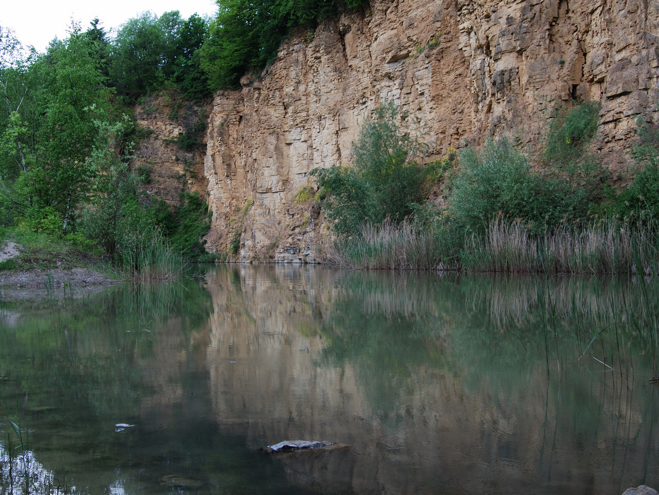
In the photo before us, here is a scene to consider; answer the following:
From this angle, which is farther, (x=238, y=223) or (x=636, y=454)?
(x=238, y=223)

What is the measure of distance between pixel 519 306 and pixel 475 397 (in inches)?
156

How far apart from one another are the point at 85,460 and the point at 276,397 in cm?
118

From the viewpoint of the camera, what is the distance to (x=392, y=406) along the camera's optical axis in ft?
9.87

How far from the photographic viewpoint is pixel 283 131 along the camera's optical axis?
1209 inches

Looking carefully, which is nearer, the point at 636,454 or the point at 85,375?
the point at 636,454

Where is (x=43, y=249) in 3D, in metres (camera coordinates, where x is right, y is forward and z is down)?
(-6.50, 12.50, 0.06)

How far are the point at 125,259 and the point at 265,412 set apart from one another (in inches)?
443

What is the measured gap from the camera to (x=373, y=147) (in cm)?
2025

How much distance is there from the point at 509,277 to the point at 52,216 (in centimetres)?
1054

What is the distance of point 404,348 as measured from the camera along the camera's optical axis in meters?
4.49

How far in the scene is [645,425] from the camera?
2728mm

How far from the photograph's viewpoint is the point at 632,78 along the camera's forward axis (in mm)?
14469

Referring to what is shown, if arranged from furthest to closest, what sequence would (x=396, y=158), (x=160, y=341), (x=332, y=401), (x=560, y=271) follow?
(x=396, y=158)
(x=560, y=271)
(x=160, y=341)
(x=332, y=401)

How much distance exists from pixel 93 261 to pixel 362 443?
39.7ft

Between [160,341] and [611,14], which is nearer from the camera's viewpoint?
[160,341]

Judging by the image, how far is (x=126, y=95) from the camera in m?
39.3

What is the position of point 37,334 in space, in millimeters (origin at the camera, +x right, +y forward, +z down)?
(-2771, 5217, 826)

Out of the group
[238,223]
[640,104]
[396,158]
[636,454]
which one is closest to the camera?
[636,454]

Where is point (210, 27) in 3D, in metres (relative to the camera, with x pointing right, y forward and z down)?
(-7.08, 33.56, -13.00)

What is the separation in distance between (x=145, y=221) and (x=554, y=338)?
11431 millimetres

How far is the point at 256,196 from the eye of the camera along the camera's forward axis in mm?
32080

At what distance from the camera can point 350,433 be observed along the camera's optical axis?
2.62 m
